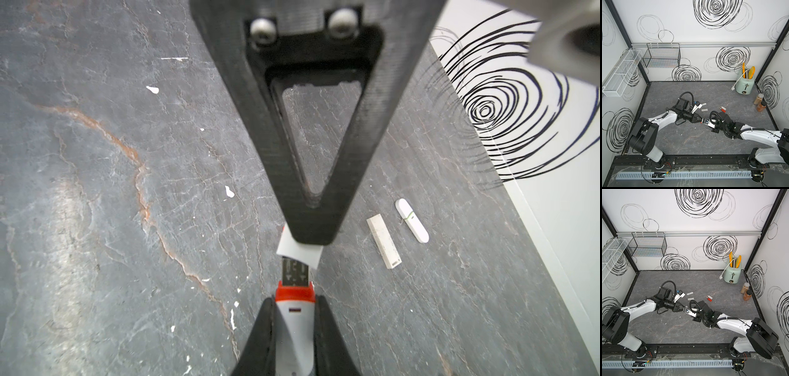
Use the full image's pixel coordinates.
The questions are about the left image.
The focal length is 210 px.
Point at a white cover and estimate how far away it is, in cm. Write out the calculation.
Pixel: (299, 253)
Edge pixels: (280, 239), (320, 255)
Span in pixels = sqrt((320 - 280)**2 + (255 - 239)**2) = 43 px
Actual span ~ 1.8 cm
Depth = focal length * actual span / span in pixels = 210 * 1.8 / 43 = 8.8 cm
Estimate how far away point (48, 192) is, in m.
0.15
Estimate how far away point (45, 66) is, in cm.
17.2
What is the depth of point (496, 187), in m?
0.40
